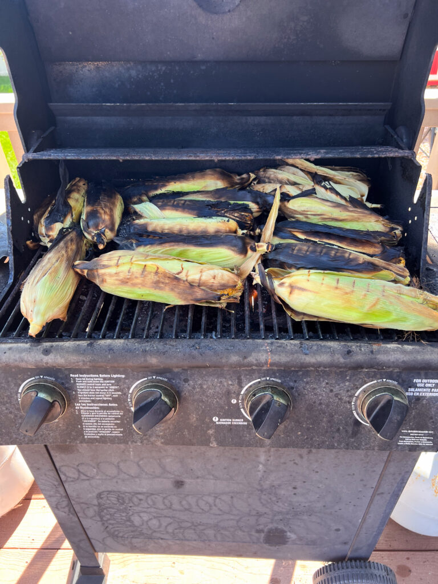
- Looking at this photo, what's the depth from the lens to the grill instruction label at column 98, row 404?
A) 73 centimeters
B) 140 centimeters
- A
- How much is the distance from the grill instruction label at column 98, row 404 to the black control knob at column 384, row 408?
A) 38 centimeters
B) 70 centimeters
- A
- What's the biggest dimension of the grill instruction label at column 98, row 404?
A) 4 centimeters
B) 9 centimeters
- B
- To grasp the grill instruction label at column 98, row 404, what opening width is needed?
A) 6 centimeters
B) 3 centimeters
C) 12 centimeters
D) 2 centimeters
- A
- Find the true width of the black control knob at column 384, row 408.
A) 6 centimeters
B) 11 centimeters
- A
